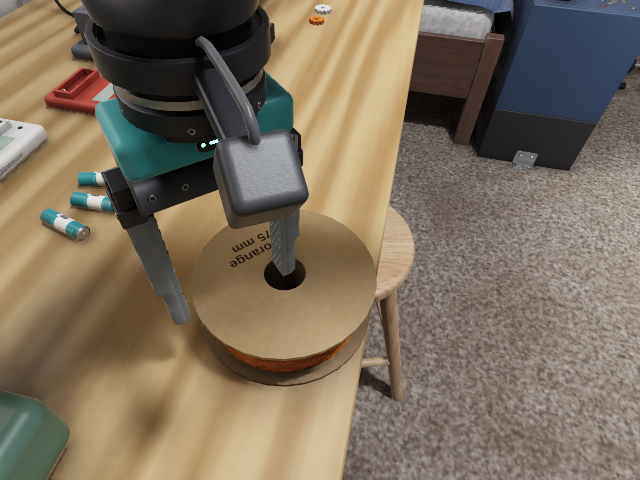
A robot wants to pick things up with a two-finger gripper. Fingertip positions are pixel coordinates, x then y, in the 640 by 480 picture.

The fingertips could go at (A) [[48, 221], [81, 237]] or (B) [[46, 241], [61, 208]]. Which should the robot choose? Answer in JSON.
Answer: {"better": "B", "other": "too_narrow"}

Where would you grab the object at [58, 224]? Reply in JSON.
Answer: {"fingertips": [[50, 240], [80, 216]]}

